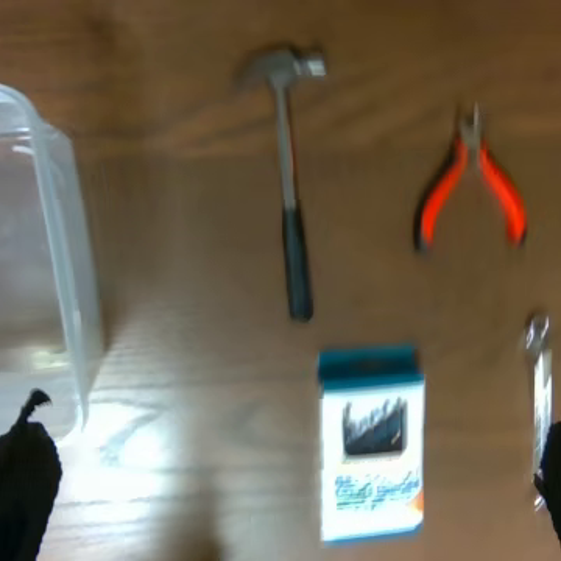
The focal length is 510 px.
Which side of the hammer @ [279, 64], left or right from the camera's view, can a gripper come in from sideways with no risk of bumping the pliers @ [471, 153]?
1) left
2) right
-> 1
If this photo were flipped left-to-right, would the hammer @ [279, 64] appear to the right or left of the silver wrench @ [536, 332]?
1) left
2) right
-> 2
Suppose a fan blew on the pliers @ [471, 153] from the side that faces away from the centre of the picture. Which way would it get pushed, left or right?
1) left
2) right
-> 1
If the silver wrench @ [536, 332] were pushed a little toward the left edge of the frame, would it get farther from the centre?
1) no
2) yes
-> 1
